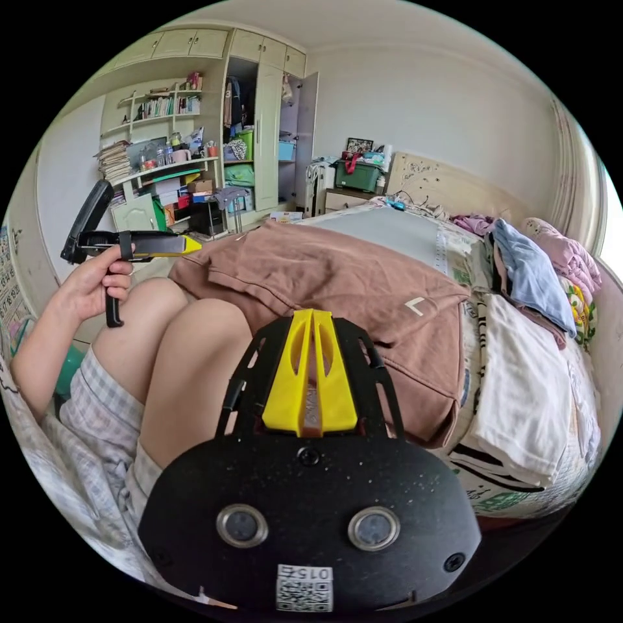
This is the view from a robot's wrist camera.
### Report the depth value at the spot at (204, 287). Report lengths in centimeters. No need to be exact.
Depth: 36 cm.

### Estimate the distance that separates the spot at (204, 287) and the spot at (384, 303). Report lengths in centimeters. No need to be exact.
Around 37 cm.

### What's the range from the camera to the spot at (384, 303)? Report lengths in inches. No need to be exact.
Around 12 in.

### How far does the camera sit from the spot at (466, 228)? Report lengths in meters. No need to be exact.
Close to 1.49 m.

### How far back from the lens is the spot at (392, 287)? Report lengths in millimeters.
325 mm.

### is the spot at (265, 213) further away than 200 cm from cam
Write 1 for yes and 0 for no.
1

